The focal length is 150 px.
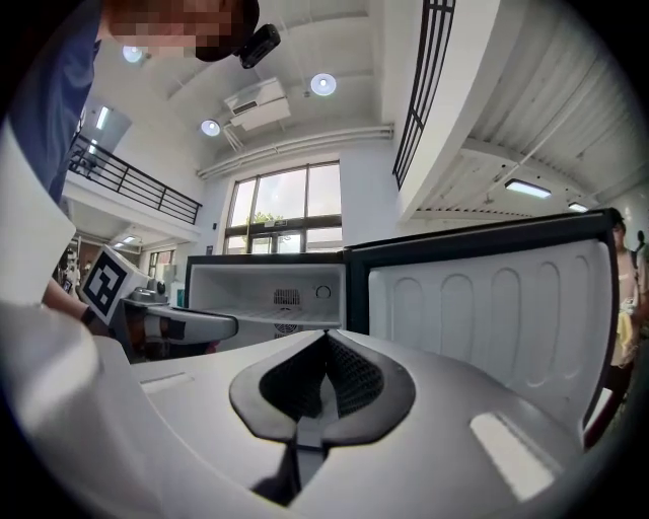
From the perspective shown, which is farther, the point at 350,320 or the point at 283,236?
the point at 283,236

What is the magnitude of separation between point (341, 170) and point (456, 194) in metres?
2.513

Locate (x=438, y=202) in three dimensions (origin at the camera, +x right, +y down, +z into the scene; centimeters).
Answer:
(208.7, -101.5, 240.7)

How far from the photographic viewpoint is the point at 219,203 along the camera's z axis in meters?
4.006

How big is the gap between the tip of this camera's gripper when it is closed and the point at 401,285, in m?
0.126

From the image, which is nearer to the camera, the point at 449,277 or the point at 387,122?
the point at 449,277

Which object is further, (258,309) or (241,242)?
(241,242)

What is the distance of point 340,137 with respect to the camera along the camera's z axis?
10.624 ft

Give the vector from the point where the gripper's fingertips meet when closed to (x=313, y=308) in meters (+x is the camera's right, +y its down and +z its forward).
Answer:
(-0.033, 0.111, 0.359)

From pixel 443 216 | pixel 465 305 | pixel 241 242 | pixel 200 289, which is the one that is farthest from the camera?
pixel 241 242

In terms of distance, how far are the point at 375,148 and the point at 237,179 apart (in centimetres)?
426.5

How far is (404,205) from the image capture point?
2.493 meters

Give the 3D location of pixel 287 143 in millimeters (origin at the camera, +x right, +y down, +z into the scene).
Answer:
(-1019, -2941, 3394)

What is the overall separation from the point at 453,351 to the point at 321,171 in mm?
4340

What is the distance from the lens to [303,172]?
153.07 inches

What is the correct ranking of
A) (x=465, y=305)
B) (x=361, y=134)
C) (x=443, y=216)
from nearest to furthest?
(x=465, y=305) < (x=443, y=216) < (x=361, y=134)

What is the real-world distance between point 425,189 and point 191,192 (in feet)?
20.111

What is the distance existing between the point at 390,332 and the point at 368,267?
0.092 metres

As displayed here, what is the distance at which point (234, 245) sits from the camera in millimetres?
3977

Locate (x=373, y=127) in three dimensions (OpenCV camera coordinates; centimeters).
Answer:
(111.4, -307.5, 292.2)

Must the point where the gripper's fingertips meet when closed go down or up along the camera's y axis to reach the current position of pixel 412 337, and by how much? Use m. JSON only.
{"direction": "down", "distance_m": 0.046}

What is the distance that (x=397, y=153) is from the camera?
2910 millimetres

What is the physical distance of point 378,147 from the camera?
3.252 meters

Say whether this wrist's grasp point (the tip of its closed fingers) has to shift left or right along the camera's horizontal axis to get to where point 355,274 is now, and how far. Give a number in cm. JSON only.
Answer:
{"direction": "right", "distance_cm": 4.8}

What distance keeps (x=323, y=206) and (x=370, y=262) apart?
3606 millimetres

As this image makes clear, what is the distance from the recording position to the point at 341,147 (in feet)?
11.429

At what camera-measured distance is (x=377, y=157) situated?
322.3cm
